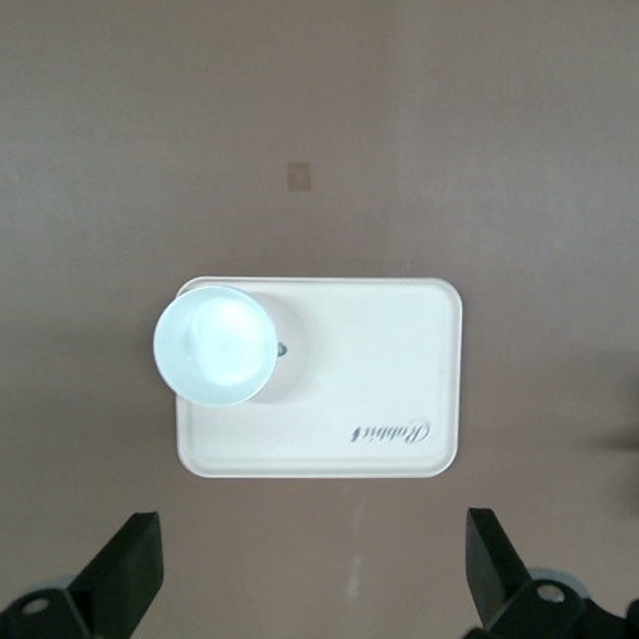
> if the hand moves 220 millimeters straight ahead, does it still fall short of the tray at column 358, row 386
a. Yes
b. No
a
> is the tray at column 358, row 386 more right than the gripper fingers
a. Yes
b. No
a
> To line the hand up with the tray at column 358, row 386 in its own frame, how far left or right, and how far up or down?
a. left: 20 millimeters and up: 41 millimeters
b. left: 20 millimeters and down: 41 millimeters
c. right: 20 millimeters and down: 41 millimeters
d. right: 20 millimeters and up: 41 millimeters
c
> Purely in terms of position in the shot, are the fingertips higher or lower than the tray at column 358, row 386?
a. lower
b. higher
a
